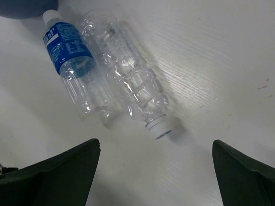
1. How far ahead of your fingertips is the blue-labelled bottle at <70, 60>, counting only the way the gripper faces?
About 178 mm along the axis.
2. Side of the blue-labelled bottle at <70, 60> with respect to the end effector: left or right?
Should be left.
